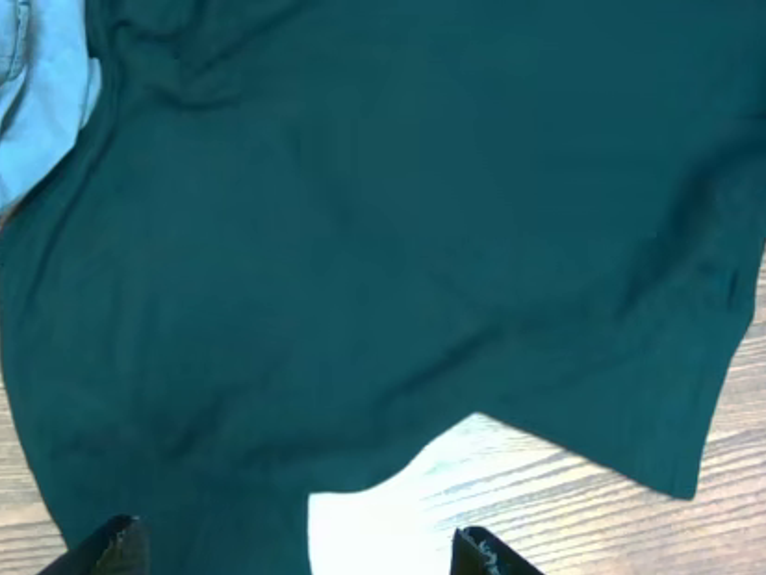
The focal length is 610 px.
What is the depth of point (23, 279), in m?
0.442
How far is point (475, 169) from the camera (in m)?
0.486
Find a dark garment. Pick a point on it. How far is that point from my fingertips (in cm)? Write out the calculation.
Where the fingertips would meet: at (296, 548), depth ≈ 9.5 cm
Dark garment: at (401, 214), depth ≈ 47.8 cm
Ahead = object depth − fingertip depth = 47.8 − 9.5 = 38.3 cm
Right of the fingertips ≈ 7.9 cm
Down from the fingertips ≈ -13.0 cm
Total distance = √(ahead² + right² + down²) = √(38.3² + 7.9² + (-13.0)²) = 41.2 cm
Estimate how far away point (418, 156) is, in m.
0.482
